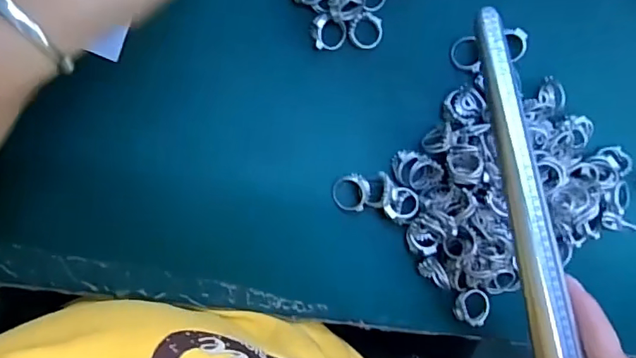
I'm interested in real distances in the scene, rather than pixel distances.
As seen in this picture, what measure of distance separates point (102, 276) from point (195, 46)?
153mm

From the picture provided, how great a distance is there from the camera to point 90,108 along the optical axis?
0.986ft

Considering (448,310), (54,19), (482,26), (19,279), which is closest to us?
(54,19)

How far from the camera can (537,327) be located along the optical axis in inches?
9.88

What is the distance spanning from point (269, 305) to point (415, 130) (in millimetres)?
146

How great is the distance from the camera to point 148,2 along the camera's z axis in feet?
0.717

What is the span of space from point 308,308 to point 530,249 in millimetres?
139

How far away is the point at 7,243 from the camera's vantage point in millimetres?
292

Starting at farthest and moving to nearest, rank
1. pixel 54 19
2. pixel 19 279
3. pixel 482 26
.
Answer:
pixel 19 279, pixel 482 26, pixel 54 19

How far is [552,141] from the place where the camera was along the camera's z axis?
0.318 meters

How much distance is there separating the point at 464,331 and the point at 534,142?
130 millimetres

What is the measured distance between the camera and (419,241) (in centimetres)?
31.8

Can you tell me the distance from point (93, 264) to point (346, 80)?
0.193m

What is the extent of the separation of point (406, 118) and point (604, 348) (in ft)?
0.559

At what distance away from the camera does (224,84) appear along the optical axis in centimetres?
32.5

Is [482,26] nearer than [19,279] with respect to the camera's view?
Yes

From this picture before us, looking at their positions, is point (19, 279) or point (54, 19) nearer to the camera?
point (54, 19)

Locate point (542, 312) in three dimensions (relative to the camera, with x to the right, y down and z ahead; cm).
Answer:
(11.0, 6.6, 24.7)

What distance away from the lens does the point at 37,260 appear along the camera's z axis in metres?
0.296

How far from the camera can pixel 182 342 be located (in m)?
0.191

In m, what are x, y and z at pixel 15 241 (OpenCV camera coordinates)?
(-0.177, 0.036, 0.293)

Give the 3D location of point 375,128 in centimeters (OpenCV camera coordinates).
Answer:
(3.8, -3.3, 33.1)

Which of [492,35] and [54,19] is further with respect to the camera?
[492,35]
